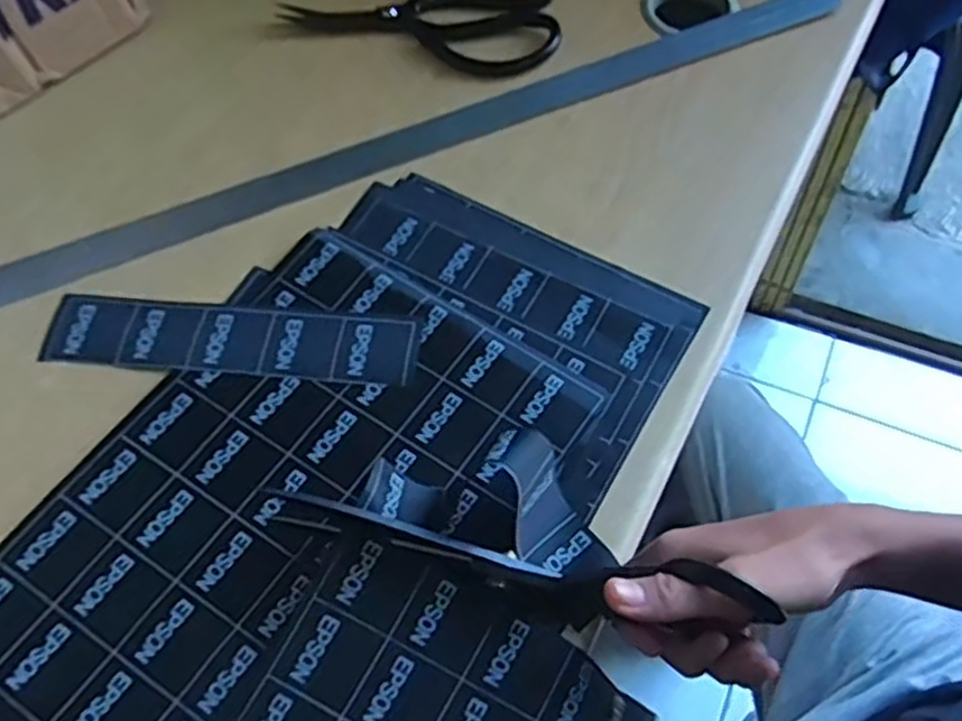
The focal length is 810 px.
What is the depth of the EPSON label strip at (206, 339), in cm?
46.1
